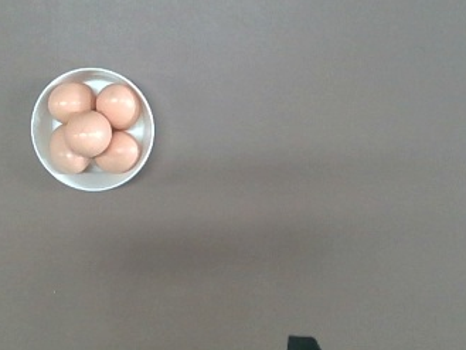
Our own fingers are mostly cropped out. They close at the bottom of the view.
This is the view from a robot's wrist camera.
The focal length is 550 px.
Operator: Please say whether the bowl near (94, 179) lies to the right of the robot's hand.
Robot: No.
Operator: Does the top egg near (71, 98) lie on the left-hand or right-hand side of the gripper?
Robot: Left.
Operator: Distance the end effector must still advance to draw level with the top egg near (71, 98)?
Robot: 36.6 centimetres.
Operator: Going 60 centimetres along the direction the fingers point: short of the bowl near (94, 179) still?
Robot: No.
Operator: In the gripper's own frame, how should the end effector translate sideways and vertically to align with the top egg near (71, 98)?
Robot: Left by 7.7 centimetres / up by 6.6 centimetres.
